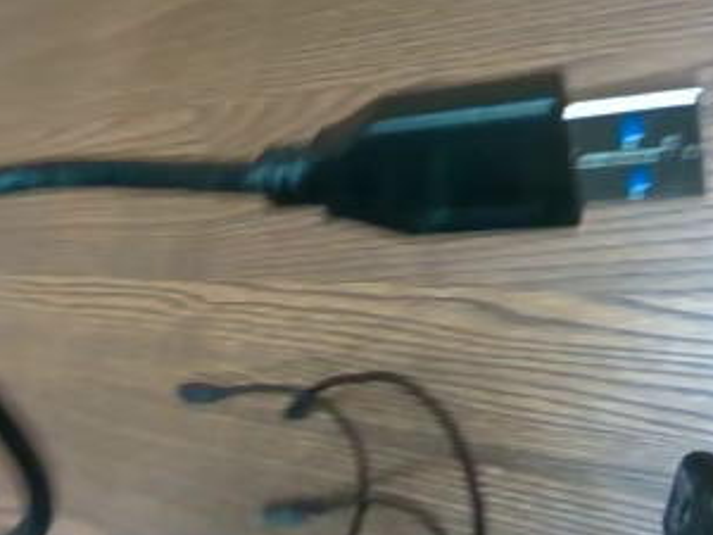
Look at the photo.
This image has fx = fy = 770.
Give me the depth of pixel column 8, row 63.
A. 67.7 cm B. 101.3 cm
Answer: A.
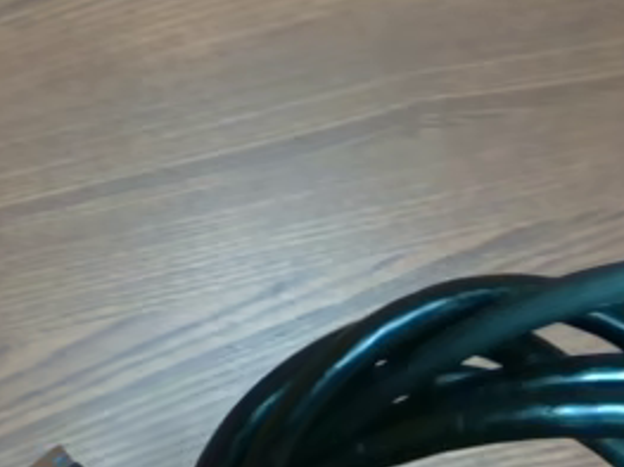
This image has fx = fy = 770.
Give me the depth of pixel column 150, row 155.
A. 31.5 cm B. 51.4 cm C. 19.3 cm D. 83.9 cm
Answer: B.
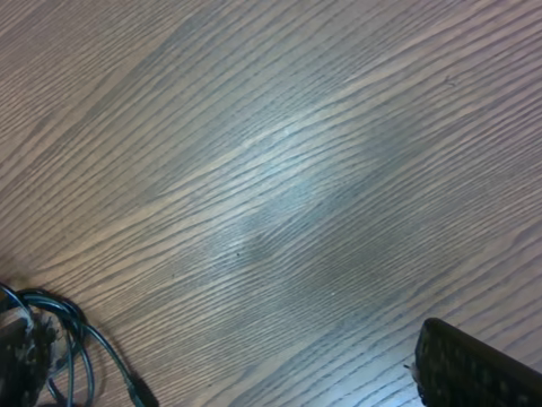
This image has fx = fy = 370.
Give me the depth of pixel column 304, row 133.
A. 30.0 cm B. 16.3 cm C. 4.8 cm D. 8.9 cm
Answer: A.
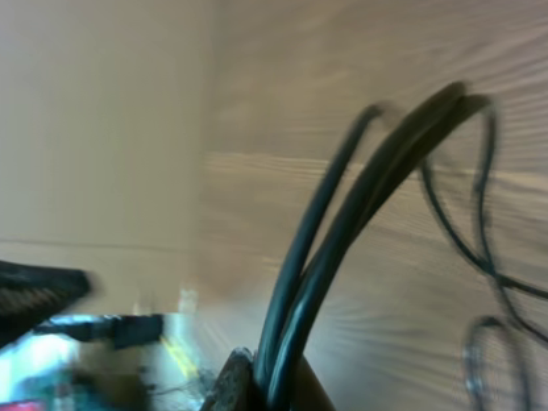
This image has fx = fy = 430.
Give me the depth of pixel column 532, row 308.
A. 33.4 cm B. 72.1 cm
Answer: A.
